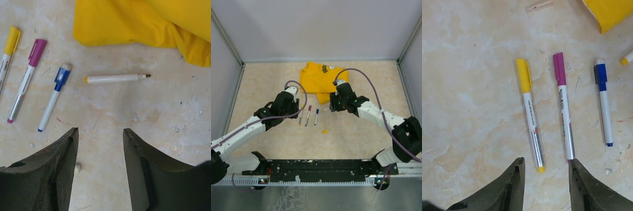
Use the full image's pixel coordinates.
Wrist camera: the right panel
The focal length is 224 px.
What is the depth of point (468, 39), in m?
0.27
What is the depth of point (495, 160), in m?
0.28
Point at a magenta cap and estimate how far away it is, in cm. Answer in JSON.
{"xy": [559, 68], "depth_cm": 27.2}
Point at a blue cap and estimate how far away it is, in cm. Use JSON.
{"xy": [600, 74], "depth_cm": 27.5}
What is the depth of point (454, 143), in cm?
27.4
